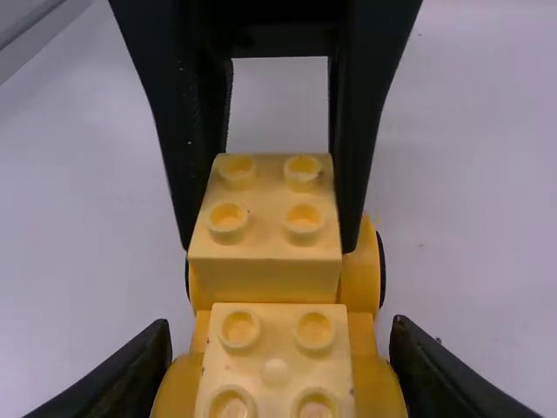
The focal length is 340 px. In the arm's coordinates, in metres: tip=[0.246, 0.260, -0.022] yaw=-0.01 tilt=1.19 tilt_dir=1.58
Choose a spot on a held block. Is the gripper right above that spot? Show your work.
Held block: at (265, 213)
Spot straight below the gripper: (282, 338)
Error right in the picture ≈ -0.001 m
Error up in the picture ≈ 0.014 m
Picture right, in the arm's axes = (cos(yaw), sin(yaw)) = (cos(-0.01), sin(-0.01)) = (1.000, -0.010)
Picture up, in the arm's axes = (-sin(yaw), cos(yaw)) = (0.010, 1.000)
Move = error right × picture right + error up × picture up = -0.001 × (1.000, -0.010) + 0.014 × (0.010, 1.000) = (-0.001, 0.014) m
Goal = tip + move = (0.246, 0.260) + (-0.001, 0.014) = (0.245, 0.274) m
Length of the move = √((-0.001)² + 0.014²) = 0.014 m
Lined up (within 0.02 m)? 0.014 < 0.02, so yes
